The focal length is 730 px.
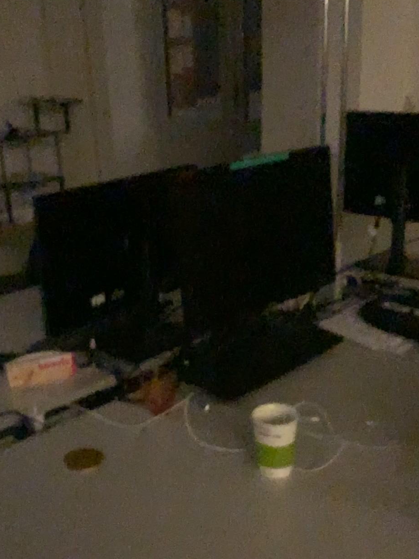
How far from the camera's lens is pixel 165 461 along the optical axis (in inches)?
57.8

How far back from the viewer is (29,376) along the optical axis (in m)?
1.80

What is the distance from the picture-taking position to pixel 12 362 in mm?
1851

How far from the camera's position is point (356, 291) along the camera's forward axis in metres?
2.38

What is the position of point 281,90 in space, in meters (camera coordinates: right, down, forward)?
(0.33, -0.86, 3.42)

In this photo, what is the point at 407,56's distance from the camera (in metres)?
4.00

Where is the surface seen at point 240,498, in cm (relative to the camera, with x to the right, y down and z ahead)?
(6, 40, 133)

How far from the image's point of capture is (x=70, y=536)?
122 cm

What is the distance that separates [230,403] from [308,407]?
0.59ft

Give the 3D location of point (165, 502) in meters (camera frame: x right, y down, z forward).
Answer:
(-0.08, 0.41, 1.31)

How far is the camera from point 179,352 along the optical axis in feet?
5.97

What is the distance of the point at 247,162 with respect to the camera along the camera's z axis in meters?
1.73

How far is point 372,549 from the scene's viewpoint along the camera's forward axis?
1150mm
